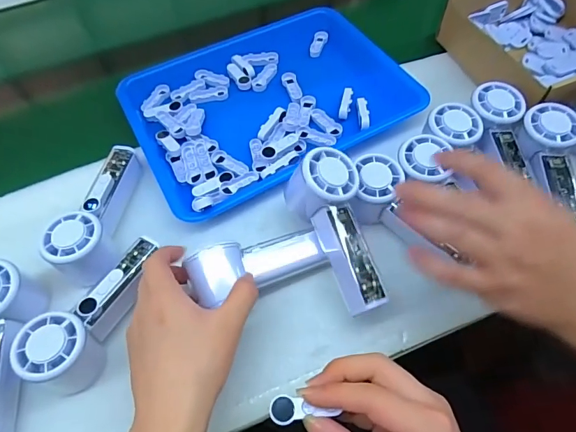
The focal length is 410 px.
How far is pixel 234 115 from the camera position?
0.535 metres

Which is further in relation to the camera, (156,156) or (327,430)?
(156,156)

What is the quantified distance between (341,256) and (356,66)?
0.324 metres

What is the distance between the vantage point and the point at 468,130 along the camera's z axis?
1.460 feet

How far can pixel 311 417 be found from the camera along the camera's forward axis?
278 mm

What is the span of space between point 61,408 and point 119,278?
4.79 inches

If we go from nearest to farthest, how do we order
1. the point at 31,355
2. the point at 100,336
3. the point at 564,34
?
1. the point at 31,355
2. the point at 100,336
3. the point at 564,34

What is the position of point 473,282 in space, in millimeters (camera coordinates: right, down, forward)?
(135, 48, 301)

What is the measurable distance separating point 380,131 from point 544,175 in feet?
0.583

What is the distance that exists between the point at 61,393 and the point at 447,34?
2.034ft

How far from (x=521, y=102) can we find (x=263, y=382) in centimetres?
40.6

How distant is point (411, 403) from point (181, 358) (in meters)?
0.160

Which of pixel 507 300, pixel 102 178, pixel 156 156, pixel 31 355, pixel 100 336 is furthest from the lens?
pixel 156 156

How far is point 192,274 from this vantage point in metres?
0.384

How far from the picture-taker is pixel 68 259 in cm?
38.3

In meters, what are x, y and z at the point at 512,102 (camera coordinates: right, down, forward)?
(0.250, -0.126, 0.460)

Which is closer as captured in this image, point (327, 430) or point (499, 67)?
point (327, 430)

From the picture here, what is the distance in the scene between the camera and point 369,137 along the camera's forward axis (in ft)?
1.597

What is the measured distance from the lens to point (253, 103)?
549 mm

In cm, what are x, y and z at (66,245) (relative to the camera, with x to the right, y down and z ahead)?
(-21.0, 2.8, 38.9)

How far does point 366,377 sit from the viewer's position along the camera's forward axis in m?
0.285

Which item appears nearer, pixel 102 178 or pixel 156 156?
pixel 102 178

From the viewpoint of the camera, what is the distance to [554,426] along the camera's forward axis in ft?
2.870
